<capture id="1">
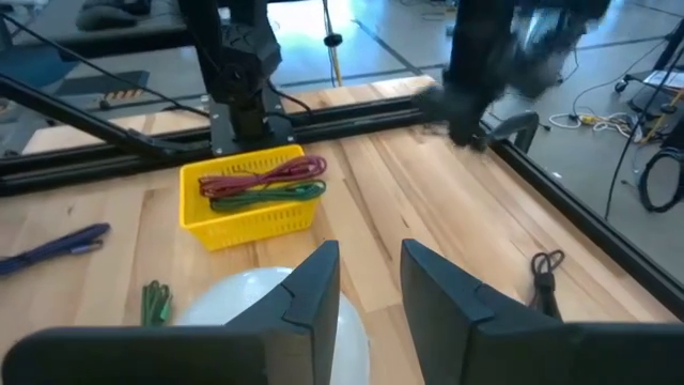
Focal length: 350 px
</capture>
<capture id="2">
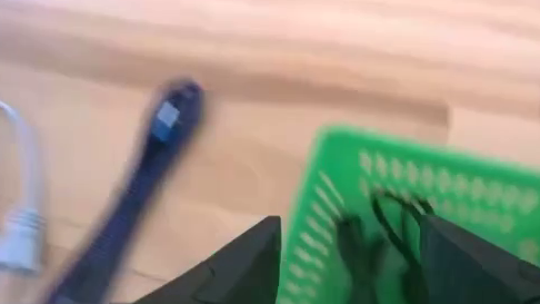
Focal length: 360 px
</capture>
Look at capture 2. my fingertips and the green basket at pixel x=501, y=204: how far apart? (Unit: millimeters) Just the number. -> 88
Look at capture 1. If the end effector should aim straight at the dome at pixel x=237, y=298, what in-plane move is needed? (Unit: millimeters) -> 60 to the left, 51 down
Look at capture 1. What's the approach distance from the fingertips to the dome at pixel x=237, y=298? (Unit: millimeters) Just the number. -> 44
